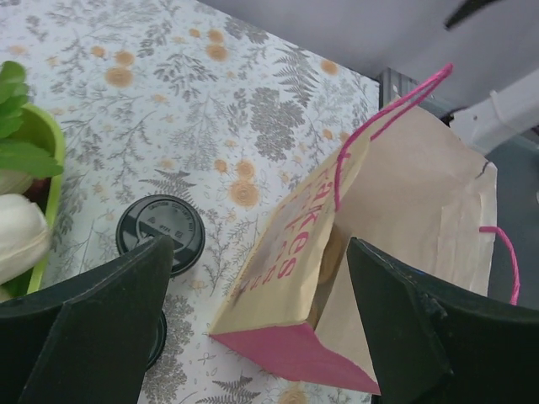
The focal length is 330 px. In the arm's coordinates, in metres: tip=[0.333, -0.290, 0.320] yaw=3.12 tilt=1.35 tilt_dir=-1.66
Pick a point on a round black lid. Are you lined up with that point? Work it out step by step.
Round black lid: pixel (156, 215)
Where the gripper would land, going straight down: (183, 322)
Offset right in the picture ≈ -0.050 m
Offset up in the picture ≈ 0.092 m
Picture right, in the arm's axes = (cos(yaw), sin(yaw)) = (cos(3.12), sin(3.12)) = (-1.000, 0.022)
Picture up, in the arm's axes = (-sin(yaw), cos(yaw)) = (-0.022, -1.000)
Move = offset right * picture right + offset up * picture up = -0.050 * (-1.000, 0.022) + 0.092 * (-0.022, -1.000) = (0.048, -0.093) m
New position = tip + move = (0.333, -0.290) + (0.048, -0.093) = (0.381, -0.383) m
Length of the move = sqrt(0.048^2 + (-0.093)^2) = 0.105 m
Lined up (within 0.02 m)? 0.105 >= 0.02, so no
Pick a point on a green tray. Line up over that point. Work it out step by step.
Green tray: pixel (40, 130)
Where the gripper would land, going straight down: (183, 322)
Offset right in the picture ≈ -0.192 m
Offset up in the picture ≈ 0.190 m
Picture right, in the arm's axes = (cos(yaw), sin(yaw)) = (cos(3.12), sin(3.12)) = (-1.000, 0.022)
Picture up, in the arm's axes = (-sin(yaw), cos(yaw)) = (-0.022, -1.000)
Move = offset right * picture right + offset up * picture up = -0.192 * (-1.000, 0.022) + 0.190 * (-0.022, -1.000) = (0.188, -0.194) m
New position = tip + move = (0.333, -0.290) + (0.188, -0.194) = (0.521, -0.484) m
Length of the move = sqrt(0.188^2 + (-0.194)^2) = 0.270 m
Already lined up (within 0.02 m)? 0.270 >= 0.02, so no
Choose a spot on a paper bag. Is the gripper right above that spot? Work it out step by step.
Paper bag: pixel (418, 193)
Where the gripper would land, going straight down: (183, 322)
Offset right in the picture ≈ 0.199 m
Offset up in the picture ≈ 0.112 m
Picture right, in the arm's axes = (cos(yaw), sin(yaw)) = (cos(3.12), sin(3.12)) = (-1.000, 0.022)
Picture up, in the arm's axes = (-sin(yaw), cos(yaw)) = (-0.022, -1.000)
Move = offset right * picture right + offset up * picture up = 0.199 * (-1.000, 0.022) + 0.112 * (-0.022, -1.000) = (-0.201, -0.108) m
New position = tip + move = (0.333, -0.290) + (-0.201, -0.108) = (0.132, -0.398) m
Length of the move = sqrt((-0.201)^2 + (-0.108)^2) = 0.228 m
Lined up (within 0.02 m)? 0.228 >= 0.02, so no
